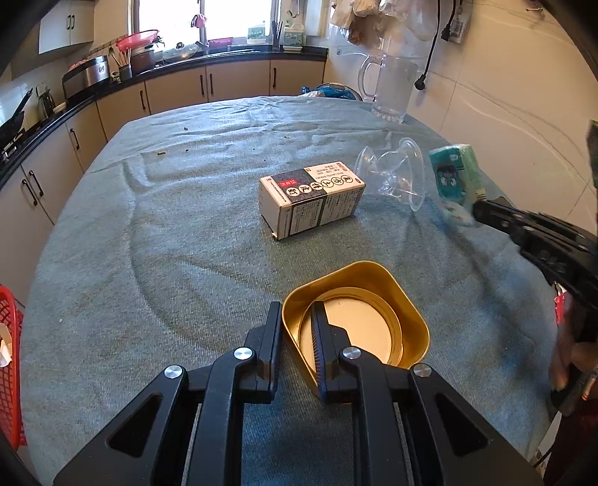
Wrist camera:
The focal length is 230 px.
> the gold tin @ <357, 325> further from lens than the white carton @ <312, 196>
no
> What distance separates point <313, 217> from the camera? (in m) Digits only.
0.170
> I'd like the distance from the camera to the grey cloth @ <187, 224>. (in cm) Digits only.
17.3
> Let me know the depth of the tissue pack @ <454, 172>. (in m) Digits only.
0.155
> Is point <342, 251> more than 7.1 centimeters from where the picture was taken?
yes
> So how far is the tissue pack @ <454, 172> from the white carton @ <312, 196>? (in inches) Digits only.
5.0
